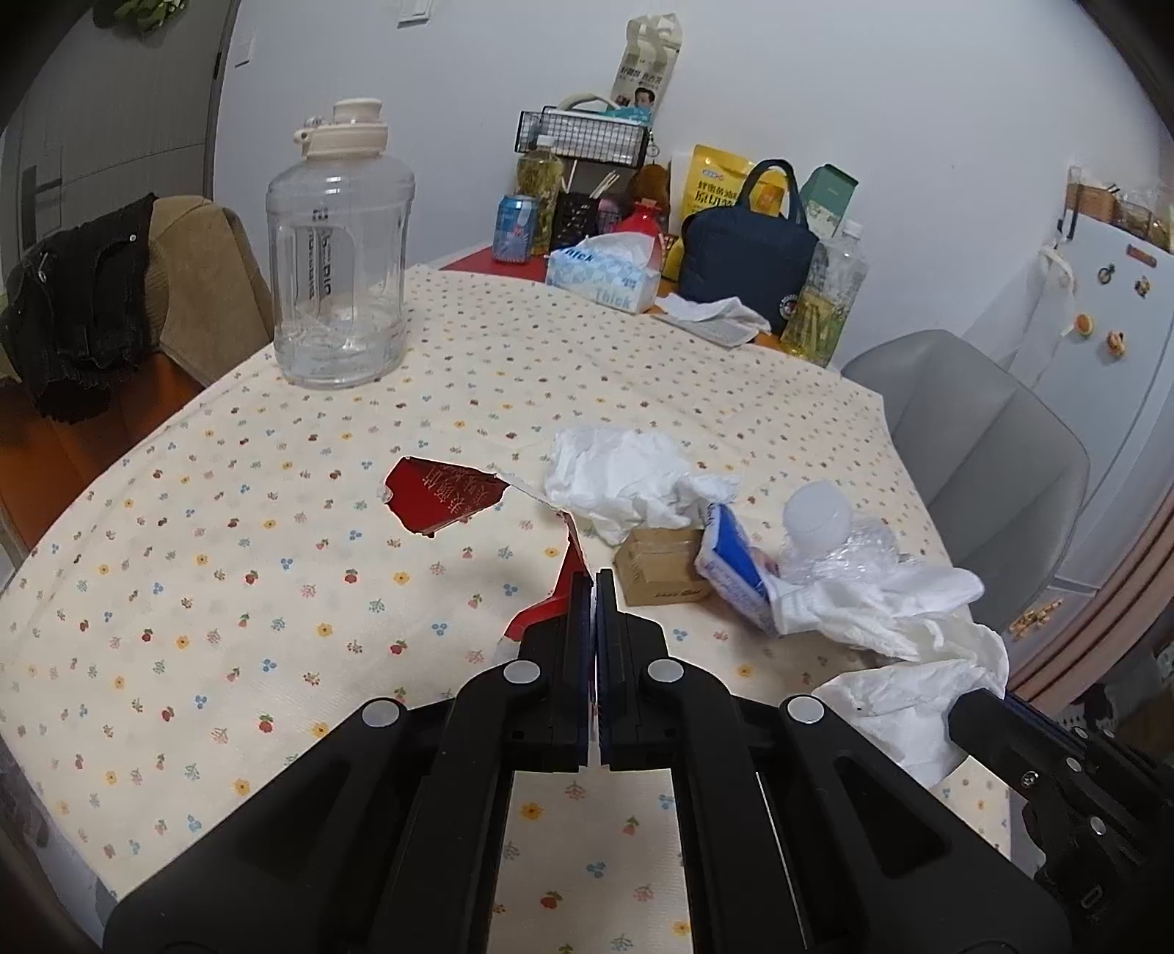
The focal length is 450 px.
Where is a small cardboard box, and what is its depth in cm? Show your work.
Pixel: (654, 561)
Edge pixels: (658, 529), (665, 604)
Apparent span = √((665 − 658)² + (604 − 529)²) = 75 px
True span ≈ 3.9 cm
Depth = focal length × true span ÷ apparent span = 450 × 3.9 ÷ 75 = 23.4 cm
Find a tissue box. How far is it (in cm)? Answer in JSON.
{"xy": [609, 279], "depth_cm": 54.8}
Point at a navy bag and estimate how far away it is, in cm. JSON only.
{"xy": [752, 256], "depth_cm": 61.8}
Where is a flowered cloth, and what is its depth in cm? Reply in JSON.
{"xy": [234, 588], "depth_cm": 17.0}
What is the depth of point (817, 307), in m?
0.570
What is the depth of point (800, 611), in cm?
17.4
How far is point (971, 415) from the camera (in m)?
0.506
